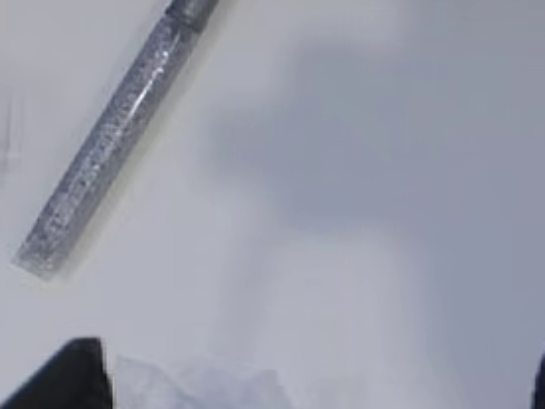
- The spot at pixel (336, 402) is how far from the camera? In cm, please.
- 32 centimeters
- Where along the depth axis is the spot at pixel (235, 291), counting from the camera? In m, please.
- 0.32 meters
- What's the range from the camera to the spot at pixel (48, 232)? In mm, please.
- 327 millimeters
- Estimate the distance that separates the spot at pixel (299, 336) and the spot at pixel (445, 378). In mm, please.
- 49 millimeters
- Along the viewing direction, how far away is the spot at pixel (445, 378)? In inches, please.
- 12 inches
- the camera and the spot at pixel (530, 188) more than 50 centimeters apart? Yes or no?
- no
